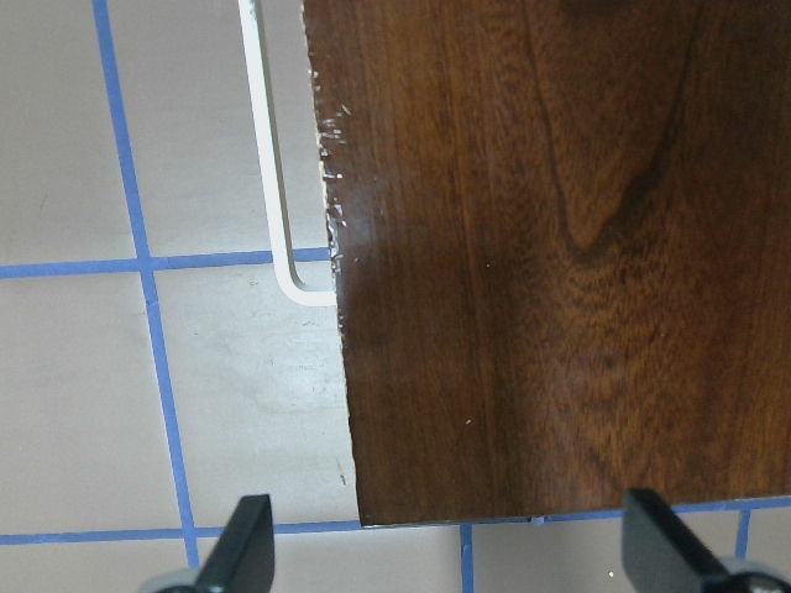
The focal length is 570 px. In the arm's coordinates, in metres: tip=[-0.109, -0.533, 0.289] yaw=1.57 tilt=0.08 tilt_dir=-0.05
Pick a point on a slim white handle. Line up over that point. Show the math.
Slim white handle: pixel (253, 40)
Going straight down, the gripper lands at: (430, 395)
Error right in the picture: about -0.077 m
Error up in the picture: about 0.155 m
Picture right, in the arm's axes = (cos(yaw), sin(yaw)) = (cos(1.57), sin(1.57)) = (0.001, 1.000)
Picture up, in the arm's axes = (-sin(yaw), cos(yaw)) = (-1.000, 0.001)
Move = error right * picture right + error up * picture up = -0.077 * (0.001, 1.000) + 0.155 * (-1.000, 0.001) = (-0.155, -0.077) m
Target = tip + move = (-0.109, -0.533) + (-0.155, -0.077) = (-0.264, -0.610) m
Length of the move = sqrt((-0.155)^2 + (-0.077)^2) = 0.173 m
Already lined up (within 0.02 m)? 0.173 >= 0.02, so no
